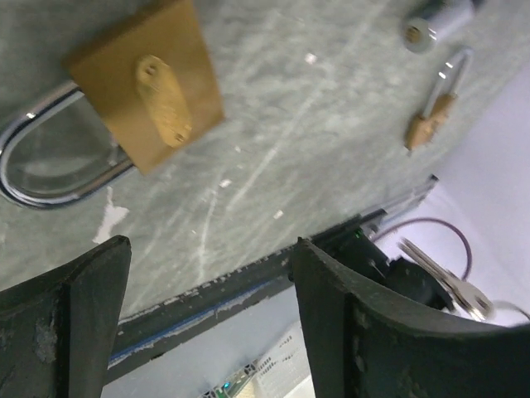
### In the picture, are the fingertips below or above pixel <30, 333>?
Above

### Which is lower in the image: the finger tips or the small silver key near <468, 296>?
The small silver key near <468, 296>

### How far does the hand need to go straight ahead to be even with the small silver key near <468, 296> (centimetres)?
11 cm

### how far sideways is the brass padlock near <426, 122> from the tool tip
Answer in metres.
0.22 m right

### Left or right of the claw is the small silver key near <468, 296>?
Right

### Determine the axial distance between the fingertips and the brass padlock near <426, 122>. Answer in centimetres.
22 cm

